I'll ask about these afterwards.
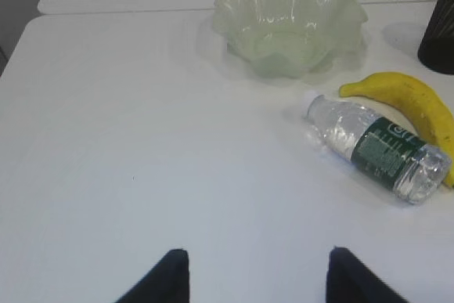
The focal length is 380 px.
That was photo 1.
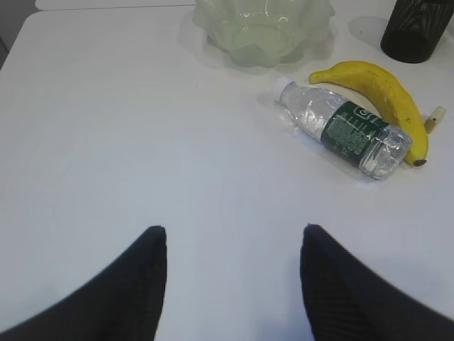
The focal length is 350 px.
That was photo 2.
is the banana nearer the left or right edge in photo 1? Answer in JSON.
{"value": "right"}
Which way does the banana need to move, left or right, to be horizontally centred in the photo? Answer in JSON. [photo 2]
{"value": "left"}
